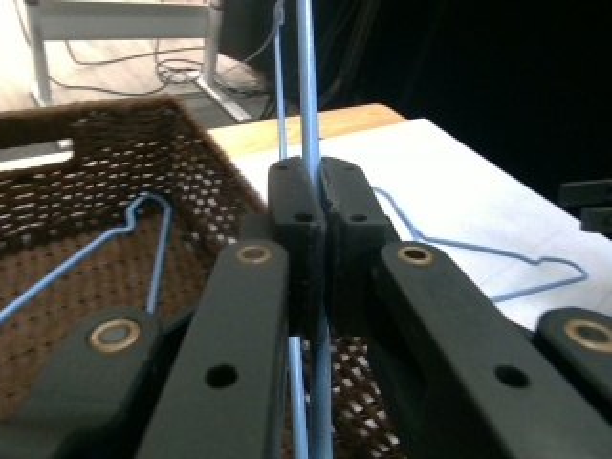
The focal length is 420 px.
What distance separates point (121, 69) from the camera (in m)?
1.966

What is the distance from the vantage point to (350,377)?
0.259 meters

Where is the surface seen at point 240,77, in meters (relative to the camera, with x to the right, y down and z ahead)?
(-0.356, -0.819, 2.216)

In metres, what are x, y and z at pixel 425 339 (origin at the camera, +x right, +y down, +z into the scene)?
(0.018, 0.017, 0.063)

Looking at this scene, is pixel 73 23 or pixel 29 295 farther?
pixel 73 23

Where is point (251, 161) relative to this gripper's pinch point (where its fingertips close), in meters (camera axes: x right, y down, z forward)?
(-0.069, -0.082, 0.421)

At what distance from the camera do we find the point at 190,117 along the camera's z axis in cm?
34.3

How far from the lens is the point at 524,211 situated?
24.31 inches

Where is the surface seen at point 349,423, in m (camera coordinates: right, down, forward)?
(0.027, 0.123, 0.264)

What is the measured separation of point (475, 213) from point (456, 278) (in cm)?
54.3

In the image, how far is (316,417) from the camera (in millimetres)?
98

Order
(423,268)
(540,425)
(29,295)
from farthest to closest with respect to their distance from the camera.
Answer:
(29,295), (423,268), (540,425)

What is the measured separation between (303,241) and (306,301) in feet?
0.045

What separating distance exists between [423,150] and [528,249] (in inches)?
8.83

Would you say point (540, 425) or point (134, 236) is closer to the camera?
point (540, 425)

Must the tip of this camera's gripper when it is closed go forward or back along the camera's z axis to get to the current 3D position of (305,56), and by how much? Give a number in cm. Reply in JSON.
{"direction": "forward", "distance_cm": 2.2}

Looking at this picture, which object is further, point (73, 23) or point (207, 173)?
point (73, 23)

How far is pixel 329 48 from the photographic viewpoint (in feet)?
5.571

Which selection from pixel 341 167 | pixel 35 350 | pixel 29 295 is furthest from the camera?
pixel 29 295

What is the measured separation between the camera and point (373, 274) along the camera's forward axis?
0.287ft

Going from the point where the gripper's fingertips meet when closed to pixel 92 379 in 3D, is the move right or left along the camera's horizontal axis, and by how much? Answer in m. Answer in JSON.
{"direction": "left", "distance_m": 0.027}

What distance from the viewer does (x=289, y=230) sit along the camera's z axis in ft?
0.286

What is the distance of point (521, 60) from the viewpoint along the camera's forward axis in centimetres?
120.6

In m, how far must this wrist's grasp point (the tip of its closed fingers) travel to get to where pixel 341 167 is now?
0.020

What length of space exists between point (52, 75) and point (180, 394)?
2132 millimetres

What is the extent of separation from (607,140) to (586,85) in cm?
15.1

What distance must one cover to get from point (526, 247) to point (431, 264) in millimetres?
537
